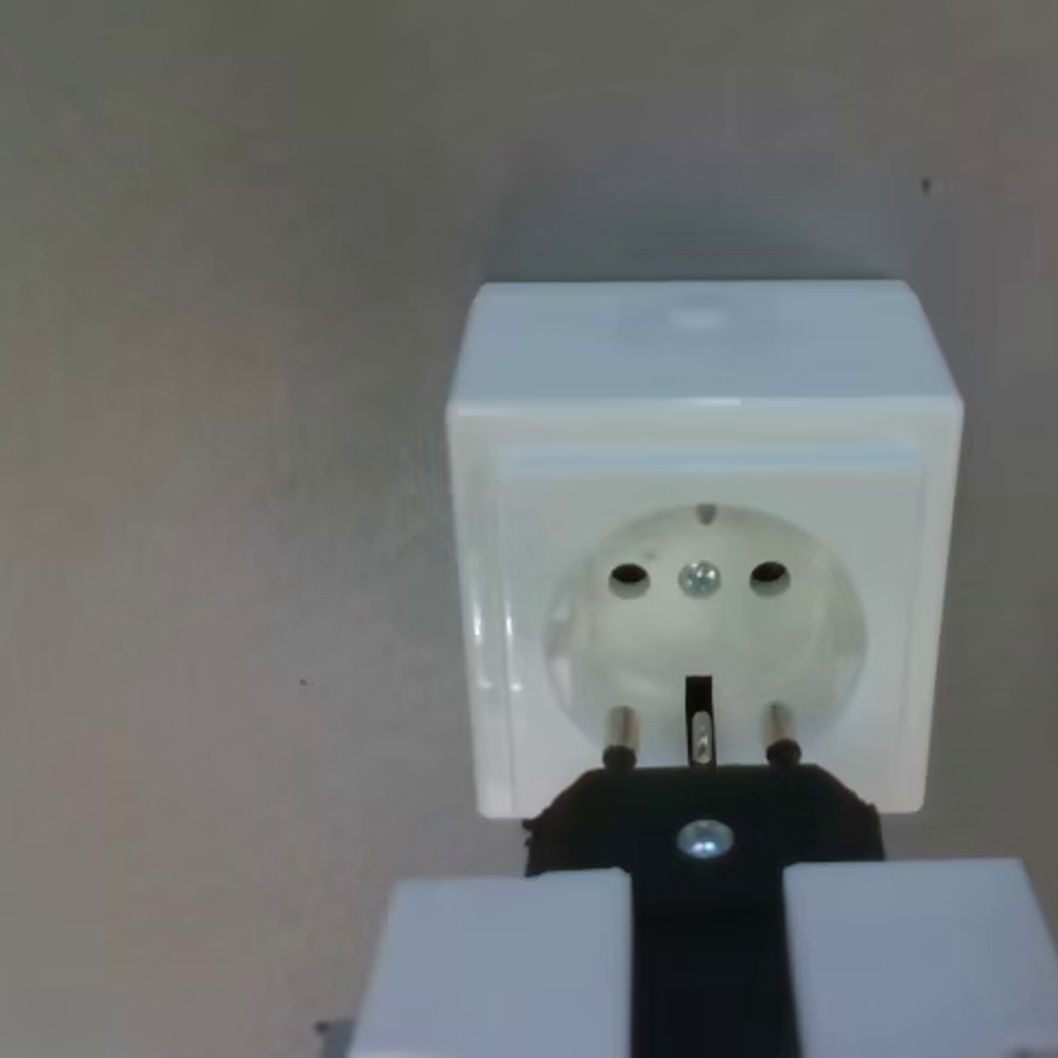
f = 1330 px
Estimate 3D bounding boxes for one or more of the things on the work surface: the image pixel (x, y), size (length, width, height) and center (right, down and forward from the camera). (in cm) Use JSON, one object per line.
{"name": "white power socket", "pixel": [748, 488], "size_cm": [5.8, 5.5, 5.7], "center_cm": [2.2, -0.1, 17.2]}

